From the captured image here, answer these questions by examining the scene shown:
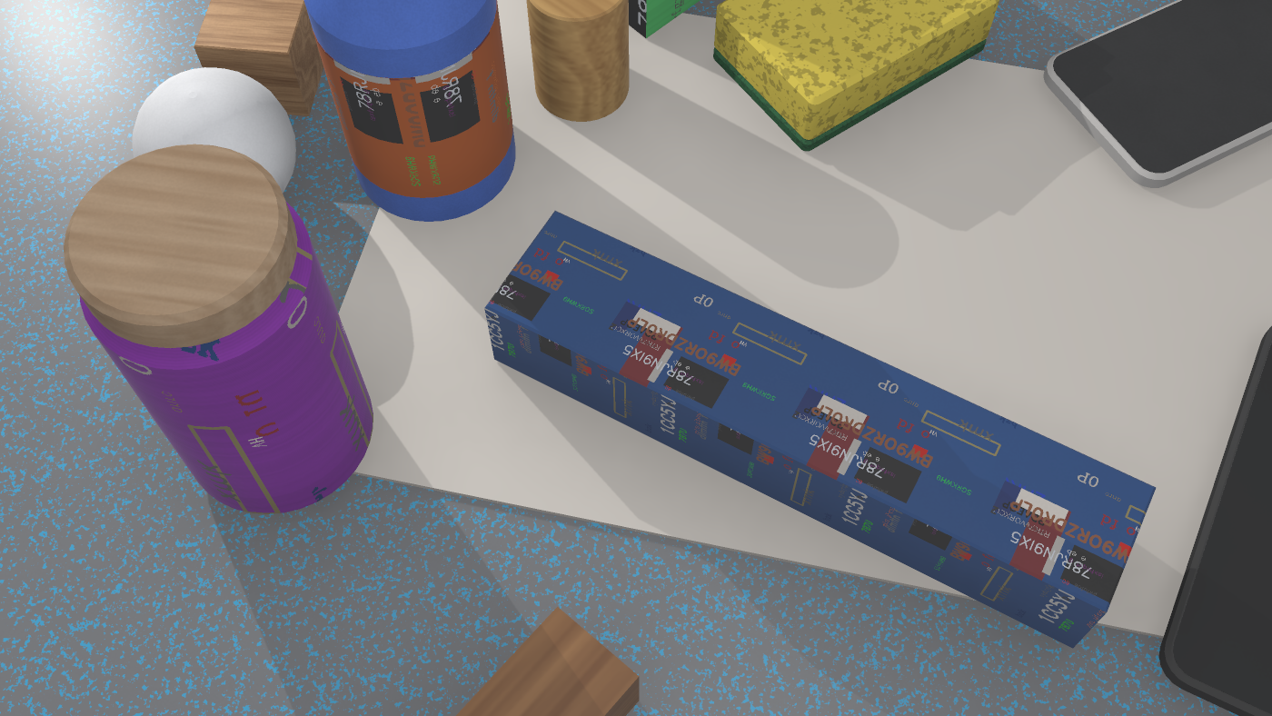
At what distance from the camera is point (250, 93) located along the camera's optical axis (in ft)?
1.524

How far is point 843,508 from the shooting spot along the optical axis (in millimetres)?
418

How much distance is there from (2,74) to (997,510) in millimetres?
422

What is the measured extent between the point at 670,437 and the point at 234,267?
16.2 centimetres

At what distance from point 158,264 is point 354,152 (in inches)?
5.88

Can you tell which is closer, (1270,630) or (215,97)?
(1270,630)

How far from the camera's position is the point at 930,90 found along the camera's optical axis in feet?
1.730

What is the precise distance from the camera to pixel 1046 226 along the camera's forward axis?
0.494 m

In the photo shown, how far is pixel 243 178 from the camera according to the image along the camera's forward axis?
35.3 cm

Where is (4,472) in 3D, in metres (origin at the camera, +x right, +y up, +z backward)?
(-0.214, -0.039, -0.447)

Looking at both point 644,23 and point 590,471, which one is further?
point 644,23

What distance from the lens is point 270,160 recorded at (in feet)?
1.529

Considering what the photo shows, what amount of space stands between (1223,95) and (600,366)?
0.277 metres

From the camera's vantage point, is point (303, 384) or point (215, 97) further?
point (215, 97)

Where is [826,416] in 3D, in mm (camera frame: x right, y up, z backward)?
(60, -18, -414)

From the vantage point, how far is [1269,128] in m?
0.509

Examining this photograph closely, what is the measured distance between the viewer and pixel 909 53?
0.500 metres
